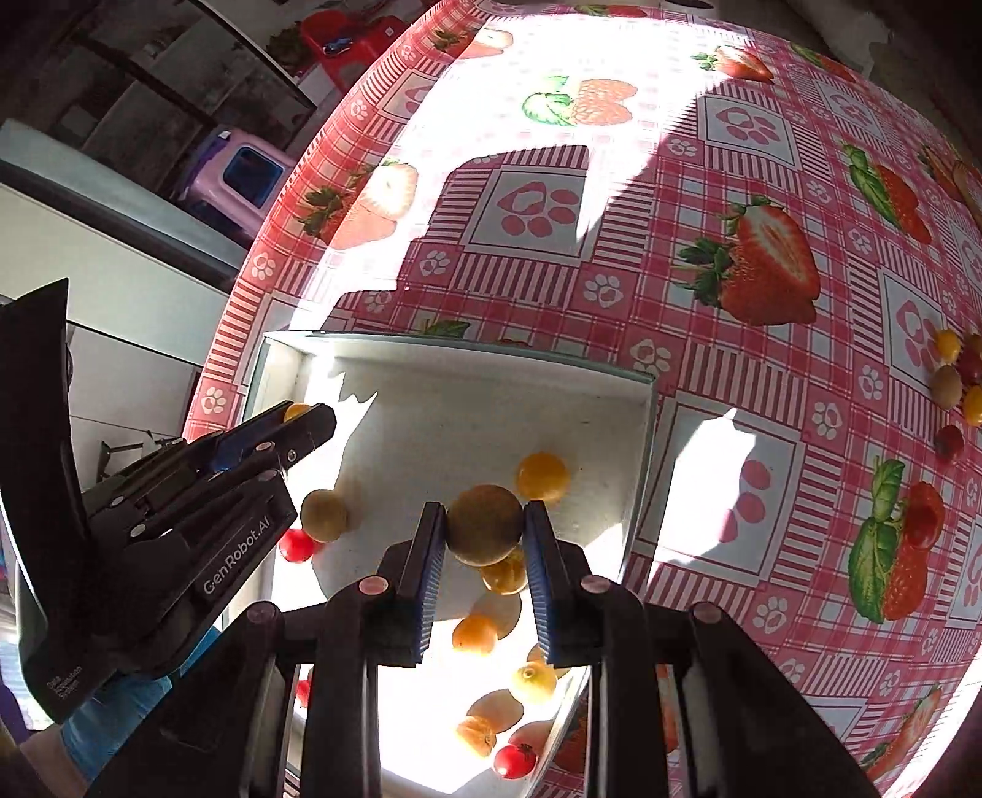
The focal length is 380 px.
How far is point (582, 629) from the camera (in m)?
0.069
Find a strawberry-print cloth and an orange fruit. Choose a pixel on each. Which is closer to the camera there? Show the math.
Strawberry-print cloth: at (544, 228), depth ~ 18.6 cm
Orange fruit: at (544, 475), depth ~ 14.7 cm
Comparison: 14.7 < 18.6
Closer to the camera: orange fruit
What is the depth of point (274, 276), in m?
0.214
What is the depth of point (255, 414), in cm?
19.5
